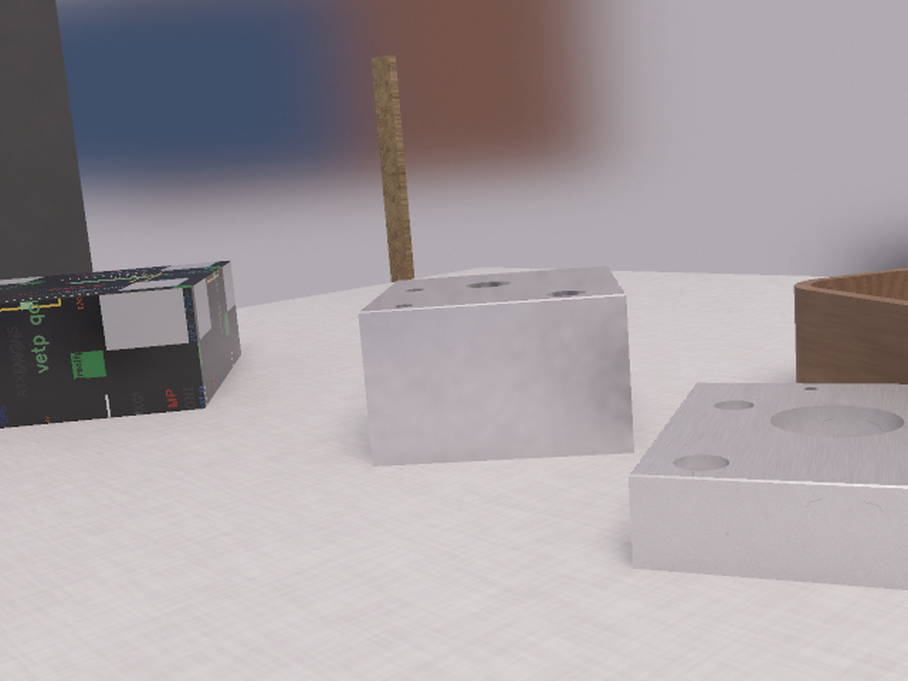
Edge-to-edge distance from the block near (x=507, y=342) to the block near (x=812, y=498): 2.4 cm
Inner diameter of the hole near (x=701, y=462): 1.6 cm
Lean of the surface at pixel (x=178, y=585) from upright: 90°
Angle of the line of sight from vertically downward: 80°
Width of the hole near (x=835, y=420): 4.0 cm
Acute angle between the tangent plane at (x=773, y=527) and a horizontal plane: 90°
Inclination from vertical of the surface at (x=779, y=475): 88°
